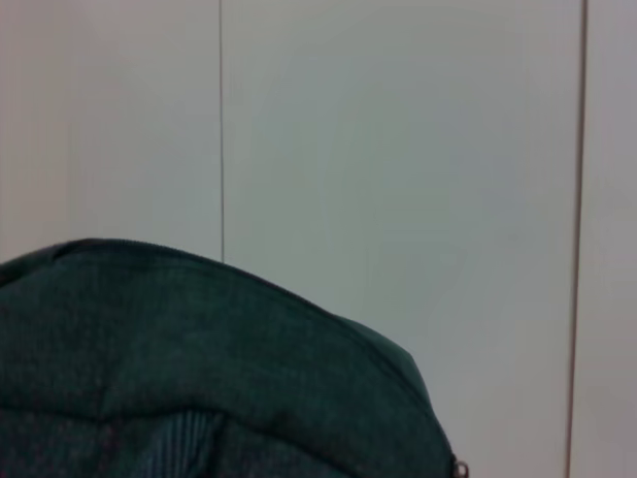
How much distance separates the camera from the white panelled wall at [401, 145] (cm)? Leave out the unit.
45.3

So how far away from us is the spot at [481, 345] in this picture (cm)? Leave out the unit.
42.4

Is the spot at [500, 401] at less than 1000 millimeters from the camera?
Yes

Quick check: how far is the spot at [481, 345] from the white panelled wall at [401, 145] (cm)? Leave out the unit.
15.2

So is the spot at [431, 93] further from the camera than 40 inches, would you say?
No

